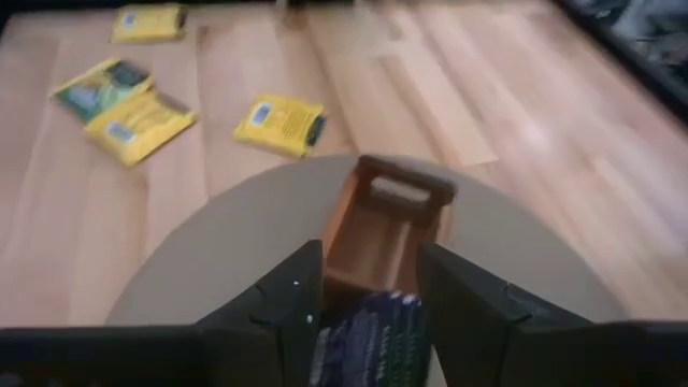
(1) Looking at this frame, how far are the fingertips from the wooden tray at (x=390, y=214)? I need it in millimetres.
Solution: 166
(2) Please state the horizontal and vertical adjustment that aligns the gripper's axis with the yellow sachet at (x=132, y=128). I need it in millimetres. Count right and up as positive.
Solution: (-197, +3)
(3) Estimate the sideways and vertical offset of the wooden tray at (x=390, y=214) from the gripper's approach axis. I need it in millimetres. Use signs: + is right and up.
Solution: (+28, -54)
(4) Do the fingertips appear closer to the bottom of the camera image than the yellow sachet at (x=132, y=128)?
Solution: yes
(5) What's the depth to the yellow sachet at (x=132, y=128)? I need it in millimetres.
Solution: 309
